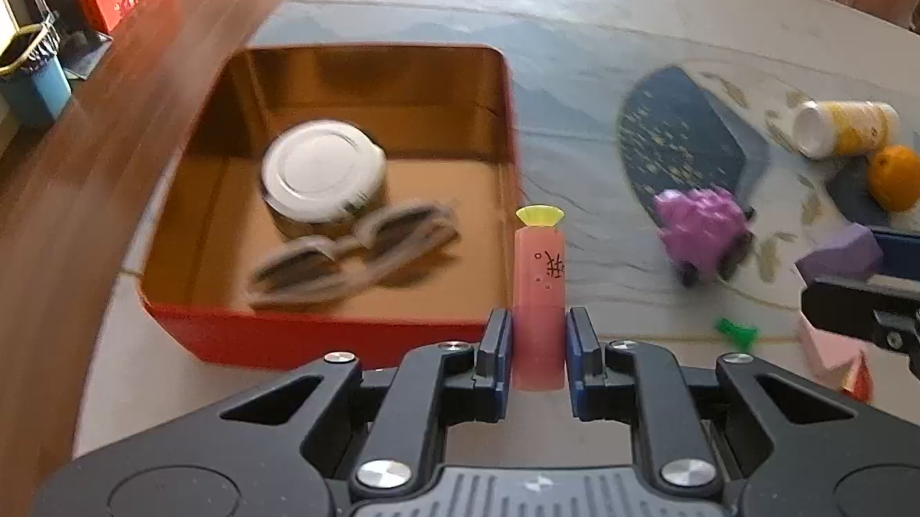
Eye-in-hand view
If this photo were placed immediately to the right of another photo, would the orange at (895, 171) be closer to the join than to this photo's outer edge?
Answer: no
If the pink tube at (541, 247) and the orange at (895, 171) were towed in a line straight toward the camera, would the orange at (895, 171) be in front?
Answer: no
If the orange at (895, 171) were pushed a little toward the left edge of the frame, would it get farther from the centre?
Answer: no
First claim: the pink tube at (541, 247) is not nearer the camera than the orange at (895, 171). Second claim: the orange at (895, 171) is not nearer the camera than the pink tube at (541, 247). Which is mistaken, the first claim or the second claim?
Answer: the first claim
